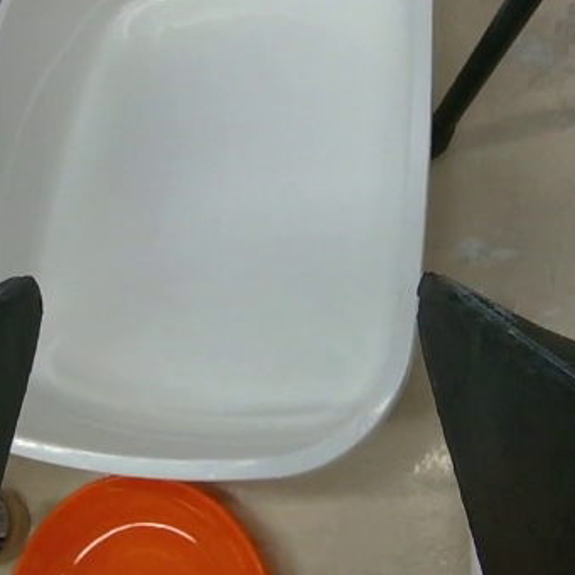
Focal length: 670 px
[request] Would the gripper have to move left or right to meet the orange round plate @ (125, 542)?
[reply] left
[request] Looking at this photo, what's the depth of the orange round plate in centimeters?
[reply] 33.6 centimetres
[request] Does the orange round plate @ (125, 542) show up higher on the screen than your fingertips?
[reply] no
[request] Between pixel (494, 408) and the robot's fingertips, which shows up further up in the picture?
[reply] the robot's fingertips
